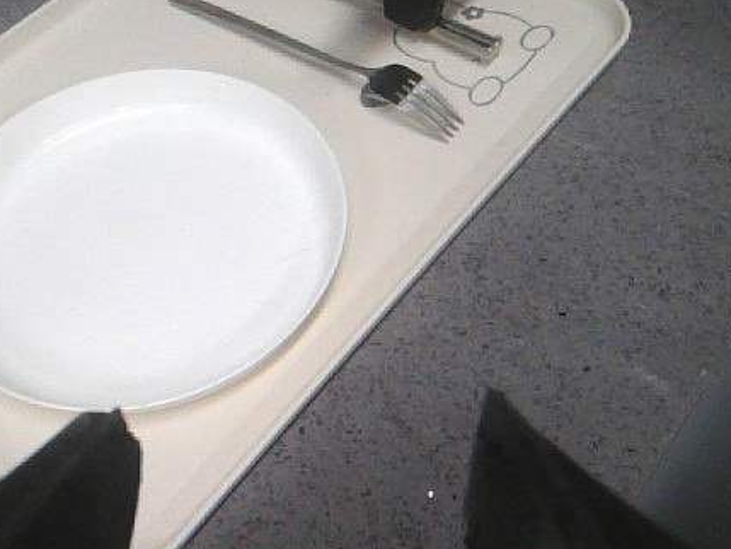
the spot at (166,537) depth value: 29.8 centimetres
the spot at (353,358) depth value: 34.1 centimetres
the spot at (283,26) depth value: 45.7 centimetres
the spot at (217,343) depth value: 34.1 centimetres
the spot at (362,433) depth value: 32.3 centimetres
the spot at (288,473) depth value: 31.4 centimetres
